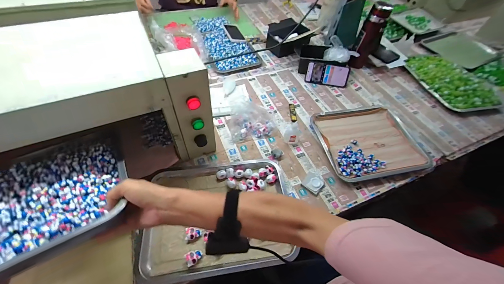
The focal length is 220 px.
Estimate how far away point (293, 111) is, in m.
0.740
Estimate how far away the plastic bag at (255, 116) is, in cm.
68.7
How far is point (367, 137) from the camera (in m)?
0.680
